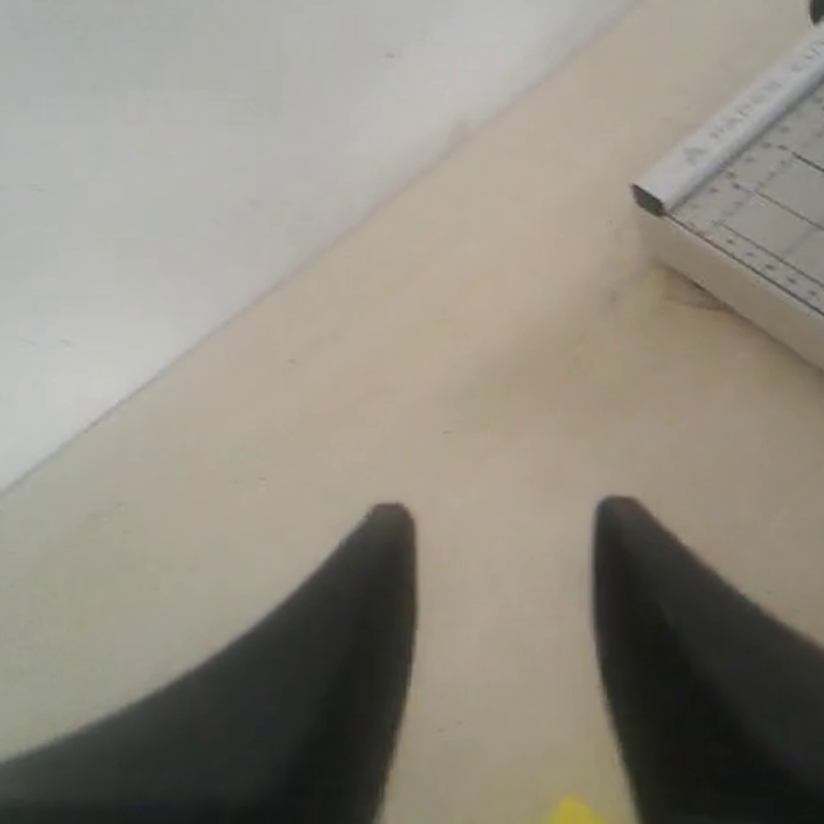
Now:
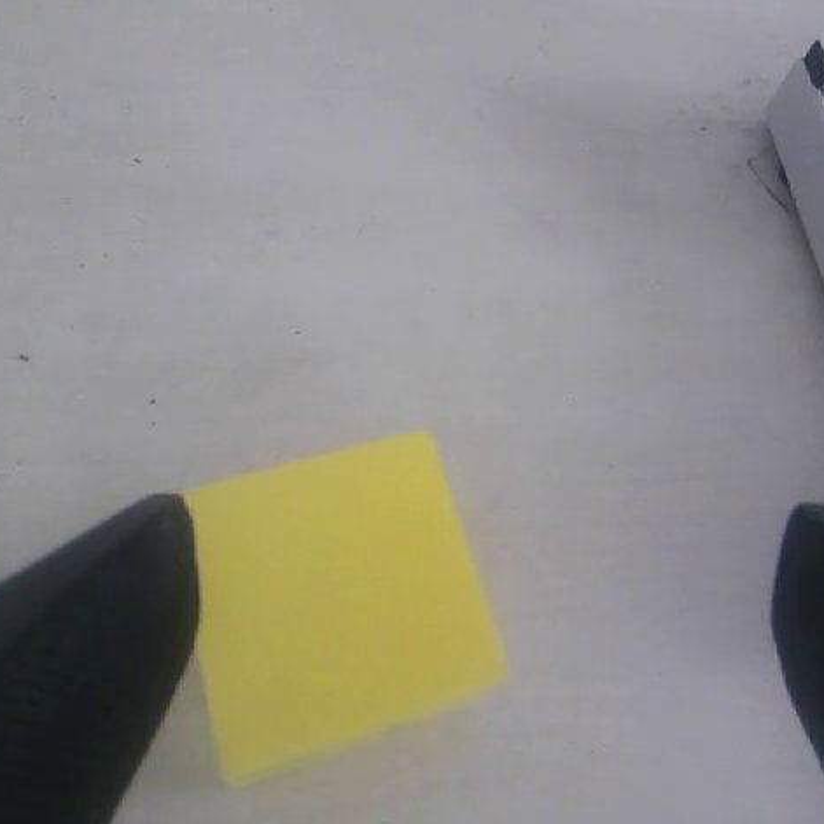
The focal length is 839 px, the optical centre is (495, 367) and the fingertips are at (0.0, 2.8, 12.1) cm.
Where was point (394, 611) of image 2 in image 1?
out of view
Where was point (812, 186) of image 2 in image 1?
[721, 284]
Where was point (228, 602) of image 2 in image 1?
out of view
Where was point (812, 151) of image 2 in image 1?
[698, 262]
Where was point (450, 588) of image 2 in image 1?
out of view
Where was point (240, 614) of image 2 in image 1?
out of view
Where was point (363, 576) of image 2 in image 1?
out of view
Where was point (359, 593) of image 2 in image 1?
out of view
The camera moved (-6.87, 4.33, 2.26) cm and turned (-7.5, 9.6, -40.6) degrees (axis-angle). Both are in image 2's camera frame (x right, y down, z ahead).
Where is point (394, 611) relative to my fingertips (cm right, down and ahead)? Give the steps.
Match in image 1: out of view, so can't triangulate
Estimated depth ≈ 18.4 cm
Right of the camera = (x - centre x) * depth / focal length = (394 - 495) * 18.4 / 839 = -2.2 cm
Down from the camera = (y - centre y) * depth / focal length = (611 - 367) * 18.4 / 839 = 5.4 cm
From the fingertips = (right, down, depth) - fingertips = (-2.2, 5.4, 18.4) - (0.0, 2.8, 12.1) = (-2.2, 2.6, 6.3) cm
Would the fingertips close on that exact spot? no
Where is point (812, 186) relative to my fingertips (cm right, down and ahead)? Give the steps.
Match in image 1: (721, 284)
Lens distortion: small
Corrected for the turn = (721, 284) rotated by (7.5, -9.6, 40.6) degrees = (624, 302)
Disparity in x = 624 - 812 = -188 px
Pixels from centre = 624 - 495 = 129 px
Depth = (focal length * move right - pixels from centre * move ahead) / disparity = (839 * (-6.87) - 129 * 2.26) / (-188) = (-5763.93 - 291.54) / (-188) = -6055.47 / (-188) = 32.2 cm
Right of the camera ≈ 12.0 cm
Down from the camera ≈ -6.9 cm
From the fingertips = (right, down, depth) - fingertips = (12.0, -6.9, 32.2) - (0.0, 2.8, 12.1) = (12.0, -9.7, 20.1) cm
Would the fingertips close on that exact spot? no
